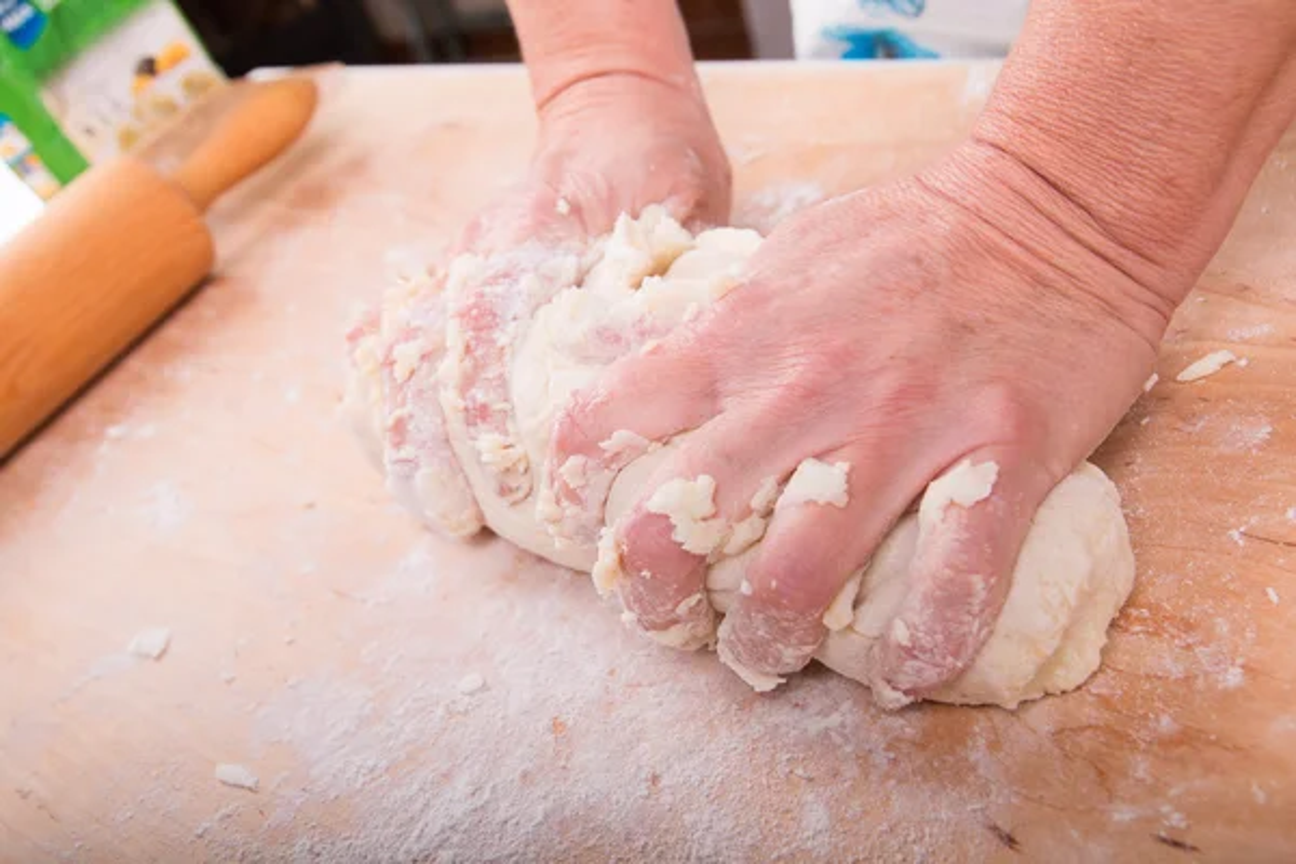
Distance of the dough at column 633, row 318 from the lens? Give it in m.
0.420 m.
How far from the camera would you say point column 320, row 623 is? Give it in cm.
49.0 cm.
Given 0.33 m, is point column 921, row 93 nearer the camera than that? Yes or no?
No.
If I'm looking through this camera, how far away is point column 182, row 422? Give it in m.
0.593 m.
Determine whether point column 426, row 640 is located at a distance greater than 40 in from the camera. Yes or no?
No.
